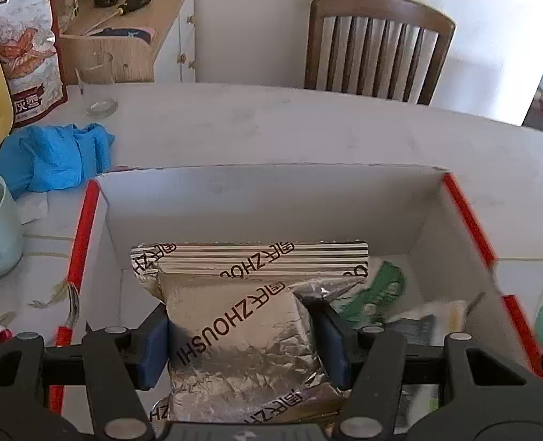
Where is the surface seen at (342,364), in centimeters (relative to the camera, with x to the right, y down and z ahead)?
(1.9, 3.9, 10.2)

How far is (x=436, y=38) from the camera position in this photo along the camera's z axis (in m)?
1.079

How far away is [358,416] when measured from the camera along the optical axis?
0.064 meters

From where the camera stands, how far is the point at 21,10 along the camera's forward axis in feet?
1.267

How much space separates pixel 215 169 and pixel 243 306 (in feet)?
0.553

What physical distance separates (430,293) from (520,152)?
378mm

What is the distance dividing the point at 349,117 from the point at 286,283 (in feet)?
1.501

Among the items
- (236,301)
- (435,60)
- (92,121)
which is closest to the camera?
(236,301)

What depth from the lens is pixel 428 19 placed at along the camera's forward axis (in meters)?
1.015

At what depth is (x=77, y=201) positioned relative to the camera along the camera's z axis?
0.394 metres

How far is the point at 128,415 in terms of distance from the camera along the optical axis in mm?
61

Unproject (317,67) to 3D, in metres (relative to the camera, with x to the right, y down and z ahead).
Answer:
(0.141, -0.450, 1.122)

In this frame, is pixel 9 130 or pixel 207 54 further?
pixel 207 54

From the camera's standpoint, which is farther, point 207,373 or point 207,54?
point 207,54

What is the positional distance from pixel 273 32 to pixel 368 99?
2.272 feet

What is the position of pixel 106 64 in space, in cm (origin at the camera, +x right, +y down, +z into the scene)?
(-21.2, -20.4, 46.4)

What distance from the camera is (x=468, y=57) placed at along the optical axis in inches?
47.48

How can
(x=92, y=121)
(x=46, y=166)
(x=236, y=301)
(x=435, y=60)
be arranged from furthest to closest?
(x=435, y=60), (x=92, y=121), (x=46, y=166), (x=236, y=301)

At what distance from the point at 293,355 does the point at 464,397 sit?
6.4 cm

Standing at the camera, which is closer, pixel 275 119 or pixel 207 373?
pixel 207 373

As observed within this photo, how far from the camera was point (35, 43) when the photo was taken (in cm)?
42.9

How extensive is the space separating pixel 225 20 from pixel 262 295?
1.166m

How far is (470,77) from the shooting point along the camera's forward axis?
4.155ft
